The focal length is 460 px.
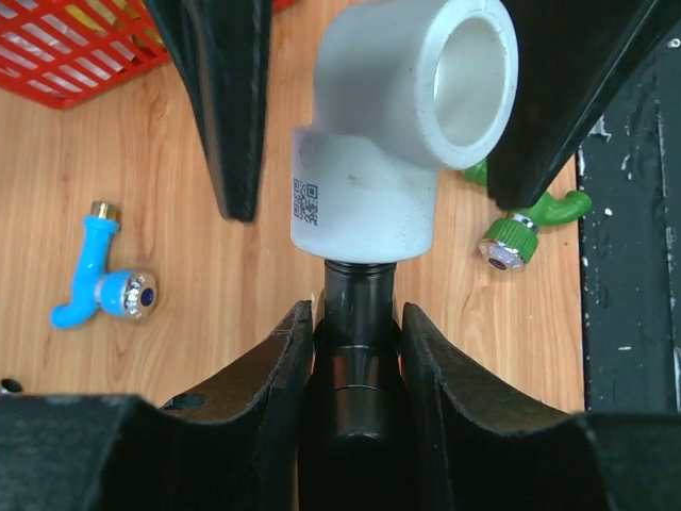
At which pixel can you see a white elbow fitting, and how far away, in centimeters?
(387, 149), 9.6 centimeters

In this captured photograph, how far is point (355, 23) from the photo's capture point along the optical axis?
93 millimetres

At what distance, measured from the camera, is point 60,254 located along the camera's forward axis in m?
0.413

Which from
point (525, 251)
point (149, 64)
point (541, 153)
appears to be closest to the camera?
point (541, 153)

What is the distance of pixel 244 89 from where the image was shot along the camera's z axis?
73 millimetres

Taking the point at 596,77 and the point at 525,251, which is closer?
the point at 596,77

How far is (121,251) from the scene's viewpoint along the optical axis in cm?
40.5

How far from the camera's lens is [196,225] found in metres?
0.399

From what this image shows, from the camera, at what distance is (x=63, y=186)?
0.422 meters

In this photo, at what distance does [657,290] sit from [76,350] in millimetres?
473

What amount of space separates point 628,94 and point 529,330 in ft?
0.683

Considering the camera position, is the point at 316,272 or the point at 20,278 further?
the point at 20,278

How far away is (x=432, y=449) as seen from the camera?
88 mm

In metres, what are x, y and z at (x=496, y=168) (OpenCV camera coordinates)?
(0.043, -0.024, 0.125)

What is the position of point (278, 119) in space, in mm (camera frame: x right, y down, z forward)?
(-53, -118, 403)

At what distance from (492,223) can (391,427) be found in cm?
29.8

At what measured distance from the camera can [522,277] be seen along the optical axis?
355 millimetres
